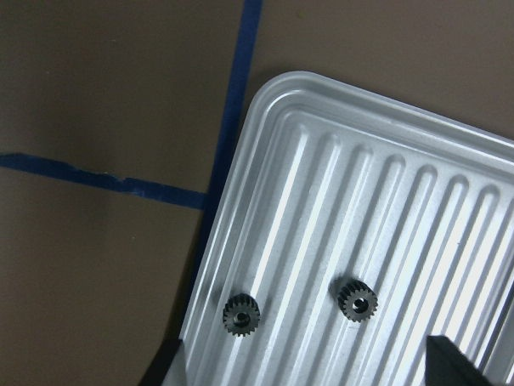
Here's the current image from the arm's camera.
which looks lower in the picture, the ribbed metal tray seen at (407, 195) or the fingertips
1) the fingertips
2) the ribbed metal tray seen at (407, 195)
1

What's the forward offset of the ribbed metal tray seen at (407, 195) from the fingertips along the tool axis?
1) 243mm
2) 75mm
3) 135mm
2

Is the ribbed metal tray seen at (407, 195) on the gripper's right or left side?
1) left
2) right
2

